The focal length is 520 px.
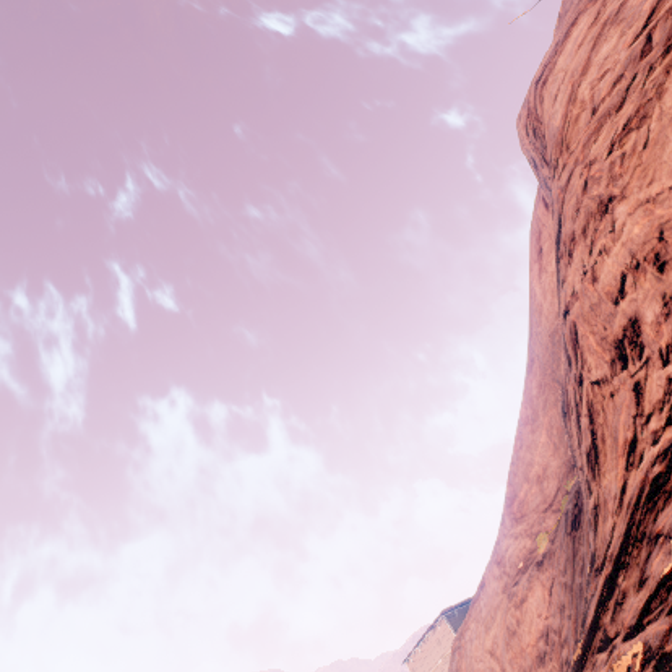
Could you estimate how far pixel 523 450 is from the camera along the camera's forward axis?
63.1 ft

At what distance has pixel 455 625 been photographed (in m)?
40.4

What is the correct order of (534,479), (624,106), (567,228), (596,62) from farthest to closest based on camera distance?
(534,479) → (596,62) → (567,228) → (624,106)

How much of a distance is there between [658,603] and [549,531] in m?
14.8

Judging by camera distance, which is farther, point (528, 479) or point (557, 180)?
point (528, 479)

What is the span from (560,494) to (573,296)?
12.7 meters

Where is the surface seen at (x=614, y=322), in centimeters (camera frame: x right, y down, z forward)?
(258, -11, 478)

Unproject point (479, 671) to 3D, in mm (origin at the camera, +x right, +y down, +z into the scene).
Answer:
(5048, 11685, 17627)

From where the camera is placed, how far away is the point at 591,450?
5.34 m

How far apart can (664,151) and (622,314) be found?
4.47ft

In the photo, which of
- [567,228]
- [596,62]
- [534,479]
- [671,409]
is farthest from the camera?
[534,479]

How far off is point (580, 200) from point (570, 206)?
27 cm

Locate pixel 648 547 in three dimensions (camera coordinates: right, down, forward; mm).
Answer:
(1998, 1355, 3257)

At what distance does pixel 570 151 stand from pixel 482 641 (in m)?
17.7

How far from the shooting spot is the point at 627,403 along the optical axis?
177 inches

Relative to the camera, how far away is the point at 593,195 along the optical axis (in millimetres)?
5416

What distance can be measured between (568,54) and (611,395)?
6.00 meters

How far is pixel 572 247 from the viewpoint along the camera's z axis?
582 cm

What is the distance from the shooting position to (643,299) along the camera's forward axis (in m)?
4.33

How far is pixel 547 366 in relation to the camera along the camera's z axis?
17.3 m

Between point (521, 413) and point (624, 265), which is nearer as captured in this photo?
point (624, 265)

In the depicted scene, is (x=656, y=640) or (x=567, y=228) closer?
(x=656, y=640)

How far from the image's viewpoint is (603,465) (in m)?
4.99
